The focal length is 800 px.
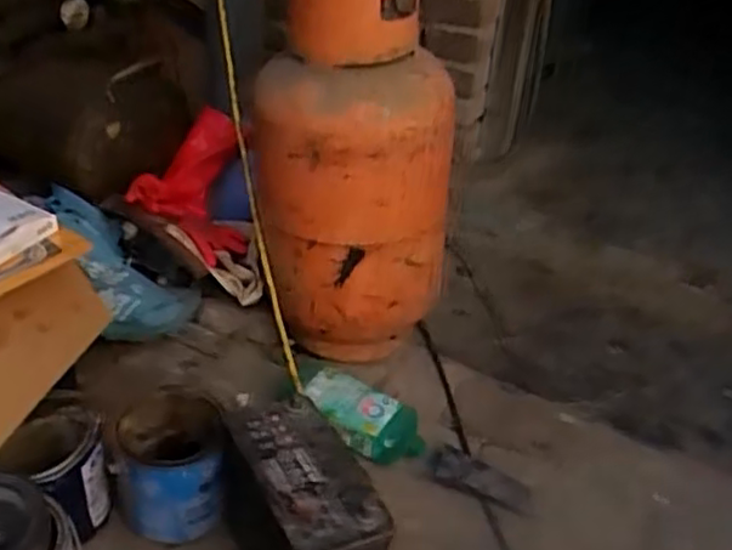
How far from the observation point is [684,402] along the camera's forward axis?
4.343 feet

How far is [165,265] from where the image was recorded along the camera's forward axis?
4.648 ft

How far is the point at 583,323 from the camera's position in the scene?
1.46m

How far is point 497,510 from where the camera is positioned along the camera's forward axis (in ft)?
3.84

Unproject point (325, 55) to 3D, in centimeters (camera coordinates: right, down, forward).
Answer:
(-6.6, -35.4, 129.5)

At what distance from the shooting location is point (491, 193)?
5.612ft

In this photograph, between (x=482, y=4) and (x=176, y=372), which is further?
(x=482, y=4)

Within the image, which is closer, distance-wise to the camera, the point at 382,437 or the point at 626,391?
the point at 382,437

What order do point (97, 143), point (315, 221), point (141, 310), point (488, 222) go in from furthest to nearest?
point (488, 222) → point (97, 143) → point (141, 310) → point (315, 221)

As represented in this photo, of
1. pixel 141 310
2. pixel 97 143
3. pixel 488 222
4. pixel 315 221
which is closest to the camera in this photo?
pixel 315 221

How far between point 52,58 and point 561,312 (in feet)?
3.56

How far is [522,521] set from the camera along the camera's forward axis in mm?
1166

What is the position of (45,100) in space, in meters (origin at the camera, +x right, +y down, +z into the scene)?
(-0.634, -0.346, 1.540)

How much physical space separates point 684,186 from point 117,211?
1.19 m

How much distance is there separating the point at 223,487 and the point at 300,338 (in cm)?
36.7

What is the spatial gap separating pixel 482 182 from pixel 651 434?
639 millimetres

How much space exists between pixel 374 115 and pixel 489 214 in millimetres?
634

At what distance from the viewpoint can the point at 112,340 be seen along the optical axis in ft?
4.68

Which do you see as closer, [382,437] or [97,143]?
[382,437]

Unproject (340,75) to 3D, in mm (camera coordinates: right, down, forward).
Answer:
(-37, -283, 1143)

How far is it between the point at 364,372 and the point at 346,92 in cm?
49.2

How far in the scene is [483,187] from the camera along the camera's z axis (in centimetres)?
171.7

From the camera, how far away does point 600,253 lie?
59.77 inches
